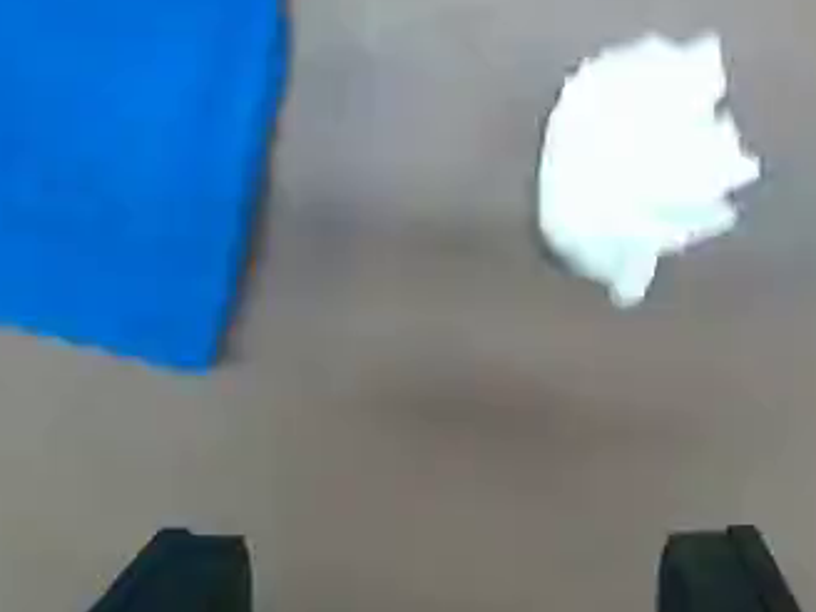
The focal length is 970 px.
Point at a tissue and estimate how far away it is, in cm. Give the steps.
Pixel: (640, 167)
Edges: (537, 202), (739, 138)
Apparent size = √((739 − 537)² + (202 − 138)²) = 212 px
True size ≈ 10.1 cm
Distance = focal length × true size ÷ apparent size = 970 × 10.1 ÷ 212 = 46.2 cm
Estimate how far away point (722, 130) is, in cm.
45.4
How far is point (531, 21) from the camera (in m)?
0.445
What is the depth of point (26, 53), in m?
0.411
